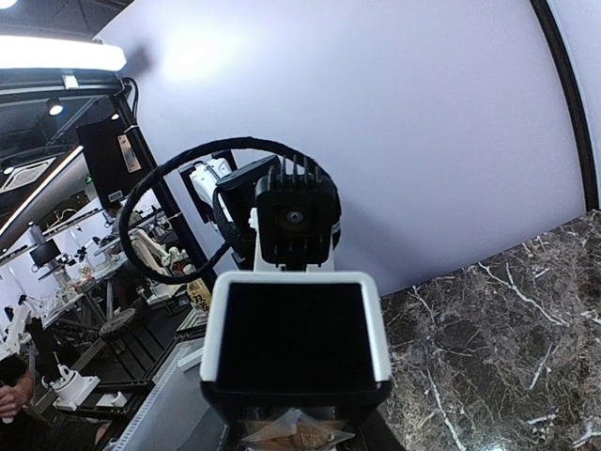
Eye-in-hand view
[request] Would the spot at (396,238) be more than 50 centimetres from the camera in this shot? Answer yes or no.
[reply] Yes.
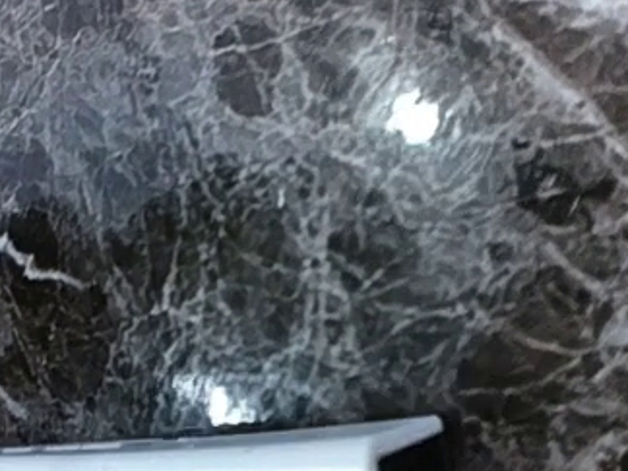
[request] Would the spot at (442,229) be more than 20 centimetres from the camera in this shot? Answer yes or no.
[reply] No.
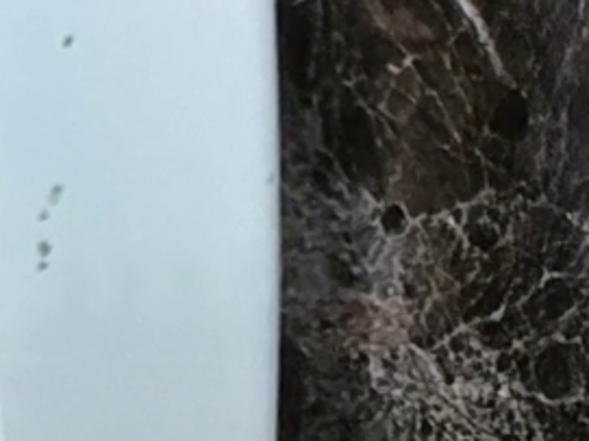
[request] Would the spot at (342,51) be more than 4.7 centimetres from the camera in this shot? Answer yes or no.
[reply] Yes.
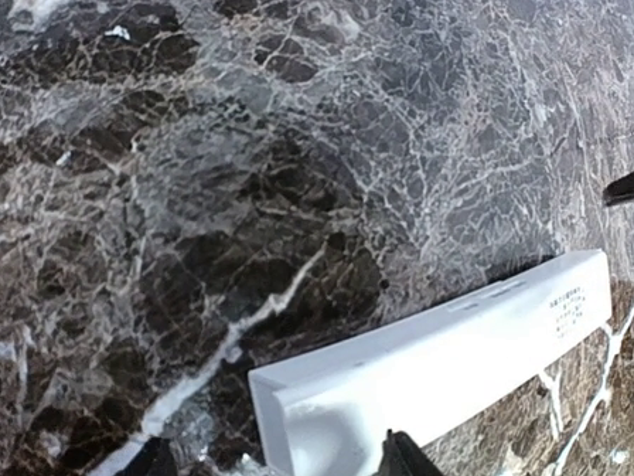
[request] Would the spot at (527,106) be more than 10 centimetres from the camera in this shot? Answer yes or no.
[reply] Yes.
